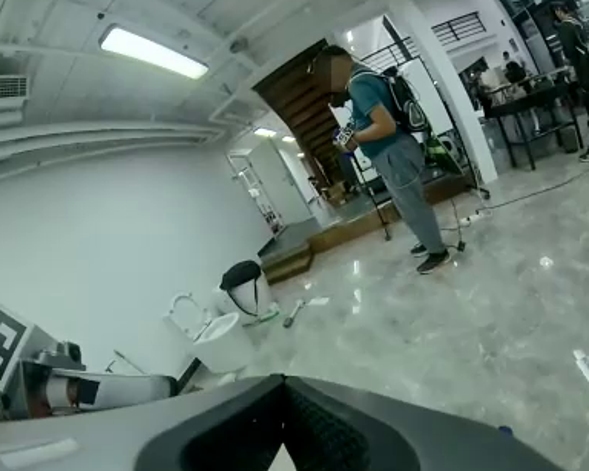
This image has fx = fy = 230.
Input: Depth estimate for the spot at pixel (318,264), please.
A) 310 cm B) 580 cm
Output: A) 310 cm
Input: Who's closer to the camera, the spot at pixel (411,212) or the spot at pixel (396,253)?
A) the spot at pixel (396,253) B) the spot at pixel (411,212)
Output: B) the spot at pixel (411,212)
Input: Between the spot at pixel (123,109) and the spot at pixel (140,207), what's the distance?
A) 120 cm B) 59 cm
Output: A) 120 cm
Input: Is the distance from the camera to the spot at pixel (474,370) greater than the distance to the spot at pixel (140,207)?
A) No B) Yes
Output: A) No
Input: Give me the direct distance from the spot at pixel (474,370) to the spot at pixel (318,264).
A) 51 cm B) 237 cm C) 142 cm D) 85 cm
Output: B) 237 cm
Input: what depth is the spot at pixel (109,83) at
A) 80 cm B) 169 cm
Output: B) 169 cm
